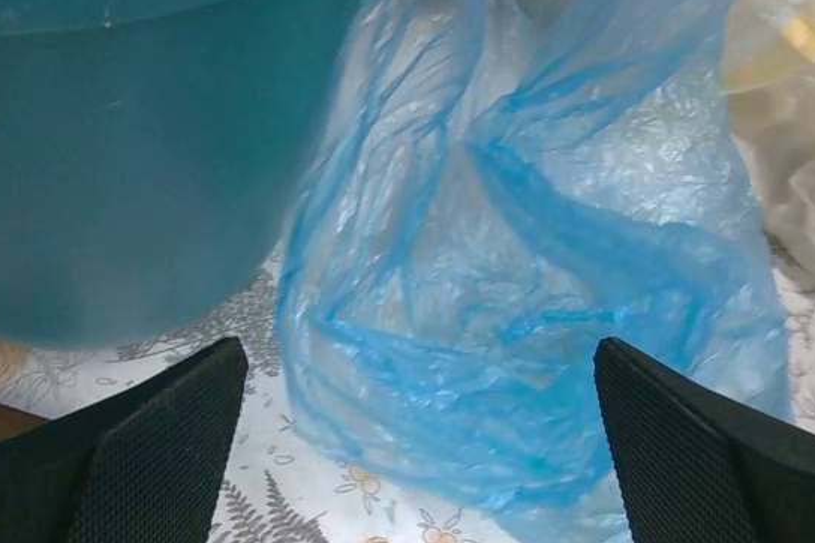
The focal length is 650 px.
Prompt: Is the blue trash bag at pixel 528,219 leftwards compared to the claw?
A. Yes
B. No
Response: B. No

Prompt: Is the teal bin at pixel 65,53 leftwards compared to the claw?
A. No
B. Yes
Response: B. Yes

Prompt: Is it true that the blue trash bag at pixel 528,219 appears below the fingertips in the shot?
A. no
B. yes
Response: A. no

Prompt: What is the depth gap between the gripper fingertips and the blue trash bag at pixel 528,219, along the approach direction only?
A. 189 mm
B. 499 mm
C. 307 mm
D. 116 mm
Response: A. 189 mm

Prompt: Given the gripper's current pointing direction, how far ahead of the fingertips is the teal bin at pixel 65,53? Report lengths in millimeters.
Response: 22 mm

